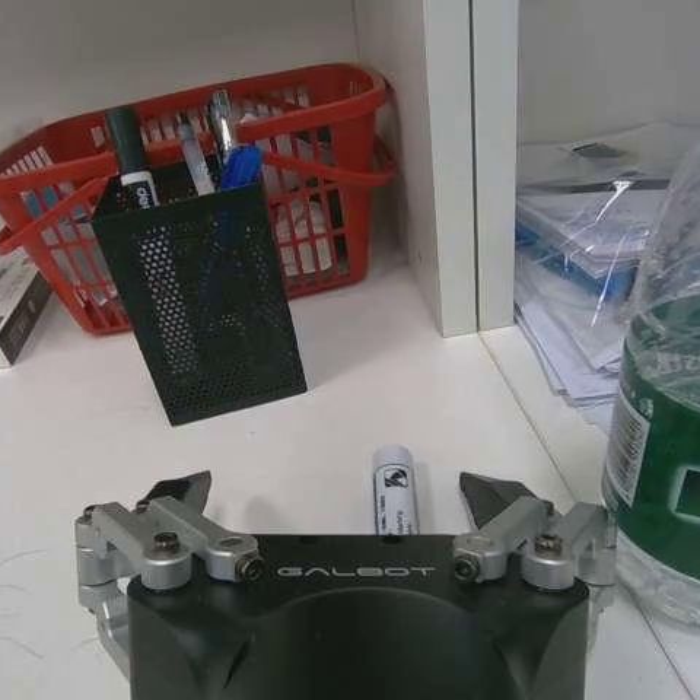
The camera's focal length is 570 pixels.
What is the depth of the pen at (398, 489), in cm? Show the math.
True size ≈ 1.5 cm
Edges: (373, 491), (414, 489)
Apparent size = sqrt((414 - 373)^2 + (491 - 489)^2) = 41 px
Distance from the camera = focal length * true size / apparent size = 570 * 1.5 / 41 = 20.9 cm
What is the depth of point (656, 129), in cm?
46.5
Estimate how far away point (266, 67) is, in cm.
44.4
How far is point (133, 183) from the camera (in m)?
0.28
